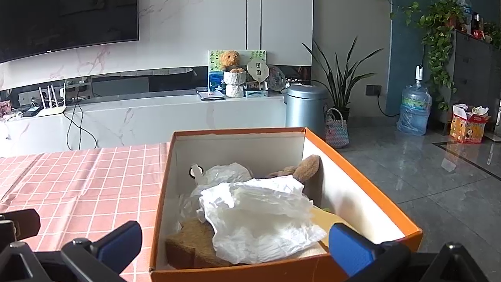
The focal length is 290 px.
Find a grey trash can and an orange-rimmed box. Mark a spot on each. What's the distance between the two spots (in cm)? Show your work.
Grey trash can: pixel (306, 103), depth ≈ 153.9 cm
Orange-rimmed box: pixel (338, 188), depth ≈ 34.7 cm
Difference in the image plane ≈ 41.0 cm
Depth difference = 153.9 - 34.7 = 119.2 cm
Distance = √(difference in the image plane² + depth difference²) = √(41.0² + 119.2²) = 126.1 cm
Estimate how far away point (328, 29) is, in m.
1.88
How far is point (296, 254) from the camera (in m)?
0.25
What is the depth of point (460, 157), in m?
1.66
